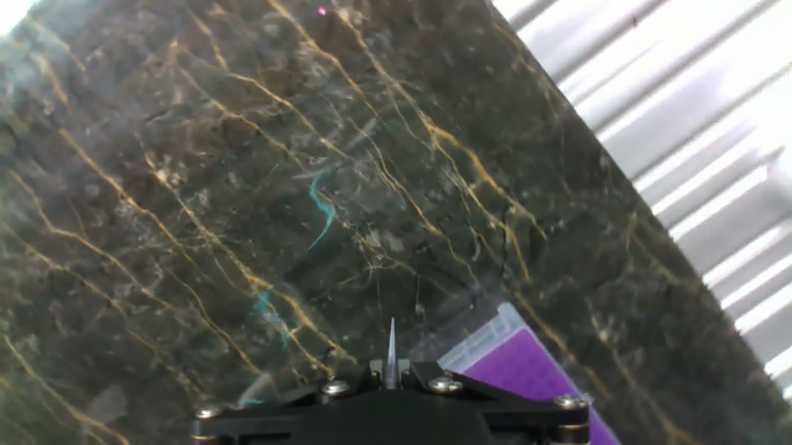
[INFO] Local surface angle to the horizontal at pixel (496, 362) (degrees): 1
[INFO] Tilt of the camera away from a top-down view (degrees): 11
